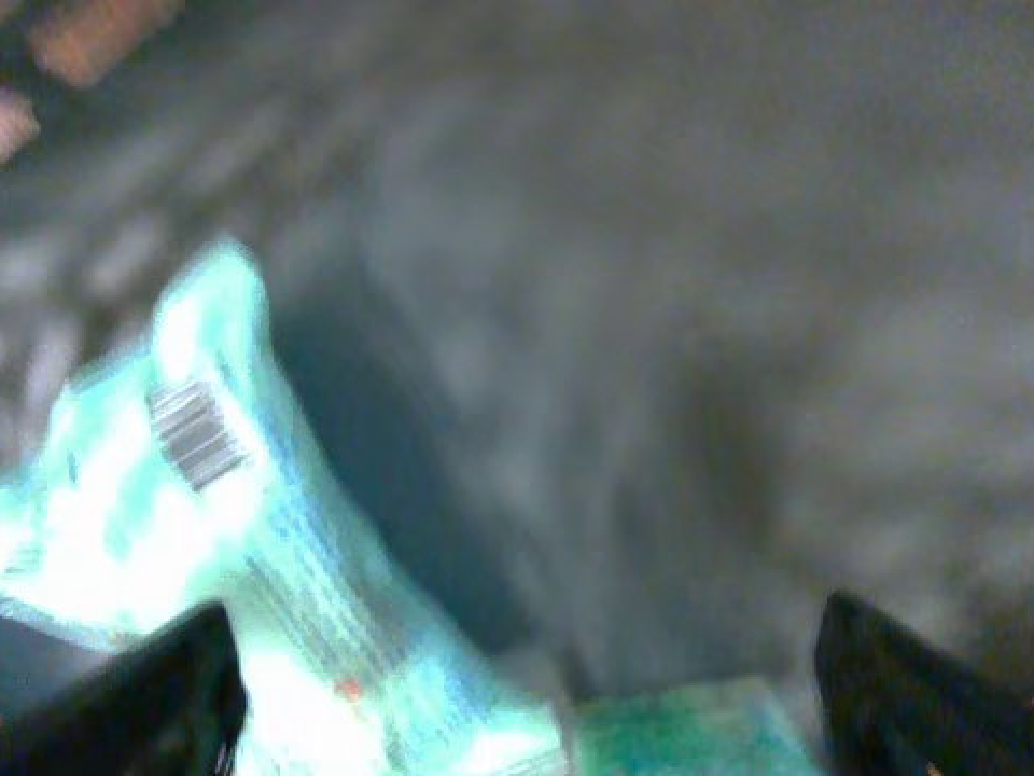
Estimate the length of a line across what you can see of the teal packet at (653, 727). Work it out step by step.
Real span ≈ 5.6 cm
Endpoints: (574, 727), (793, 727)
Span in pixels = 793 − 574 = 219 px
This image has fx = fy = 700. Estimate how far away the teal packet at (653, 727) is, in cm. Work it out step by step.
Depth = focal length × real span ÷ span in pixels = 700 × 5.6 ÷ 219 = 17.9 cm
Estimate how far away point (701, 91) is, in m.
0.149
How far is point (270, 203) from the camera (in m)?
0.155
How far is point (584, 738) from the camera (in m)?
0.176
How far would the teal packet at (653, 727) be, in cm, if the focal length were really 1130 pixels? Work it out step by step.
Depth = focal length × real span ÷ span in pixels = 1130 × 5.6 ÷ 219 = 28.9 cm
